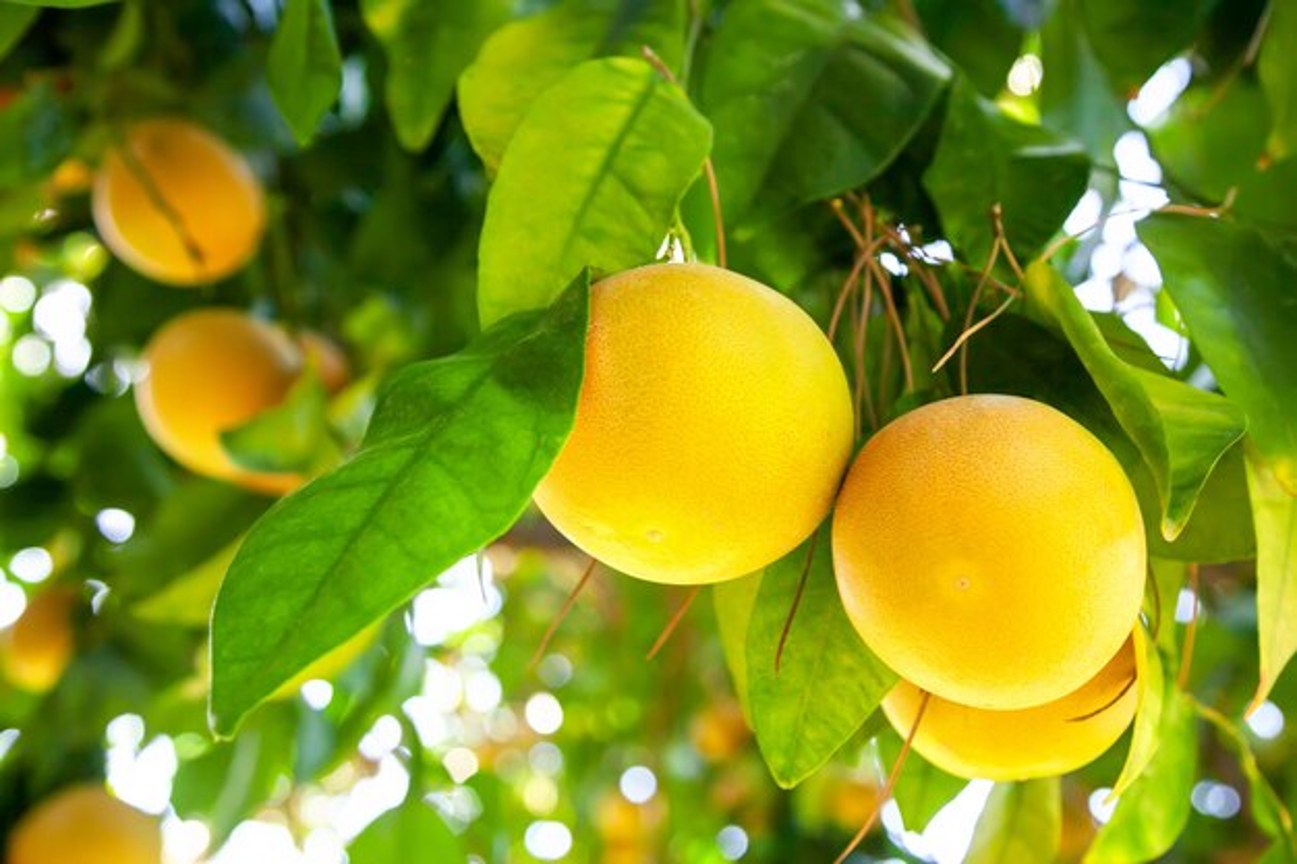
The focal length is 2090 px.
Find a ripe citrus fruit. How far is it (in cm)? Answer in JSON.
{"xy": [699, 425], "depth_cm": 64.2}
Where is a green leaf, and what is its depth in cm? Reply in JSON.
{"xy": [398, 502], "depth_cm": 60.4}
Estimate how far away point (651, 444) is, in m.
0.64
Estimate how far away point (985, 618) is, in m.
0.64
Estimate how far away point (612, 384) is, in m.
0.65
